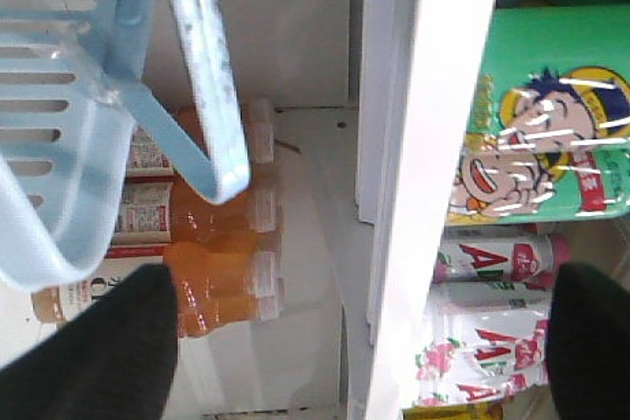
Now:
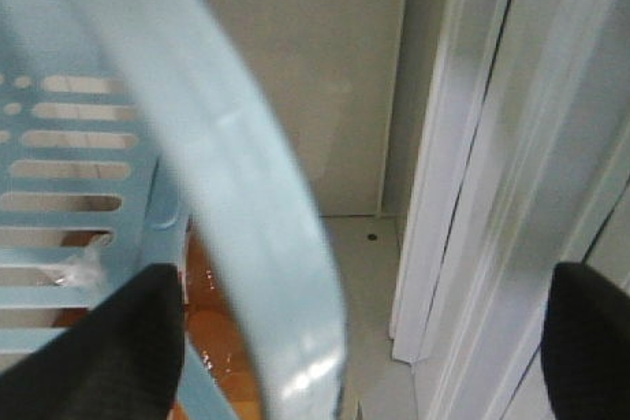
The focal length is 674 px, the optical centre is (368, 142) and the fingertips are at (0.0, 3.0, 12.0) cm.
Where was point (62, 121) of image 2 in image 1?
out of view
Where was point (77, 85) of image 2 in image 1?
out of view
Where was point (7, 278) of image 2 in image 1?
[4, 53]
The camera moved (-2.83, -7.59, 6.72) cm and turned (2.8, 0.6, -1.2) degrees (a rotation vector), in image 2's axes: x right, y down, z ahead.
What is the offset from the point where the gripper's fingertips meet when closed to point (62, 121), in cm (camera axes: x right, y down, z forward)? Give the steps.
Match in image 1: out of view, so can't triangulate
Depth ≈ 31.1 cm
Right of the camera = (x - centre x) × depth / focal length = (62 - 368) × 31.1 / 674 = -14.1 cm
Down from the camera = (y - centre y) × depth / focal length = (121 - 142) × 31.1 / 674 = -1.0 cm
Offset = (right, down, depth) - fingertips = (-14.1, -1.0, 31.1) - (0.0, 3.0, 12.0) = (-14.1, -4.0, 19.1) cm
Between the fingers? no
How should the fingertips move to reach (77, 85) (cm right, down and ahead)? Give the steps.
Match in image 1: out of view, so can't triangulate
Depth ≈ 33.2 cm
Right of the camera = (x - centre x) × depth / focal length = (77 - 368) × 33.2 / 674 = -14.3 cm
Down from the camera = (y - centre y) × depth / focal length = (85 - 142) × 33.2 / 674 = -2.8 cm
Offset = (right, down, depth) - fingertips = (-14.3, -2.8, 33.2) - (0.0, 3.0, 12.0) = (-14.3, -5.8, 21.2) cm
Between the fingers? no
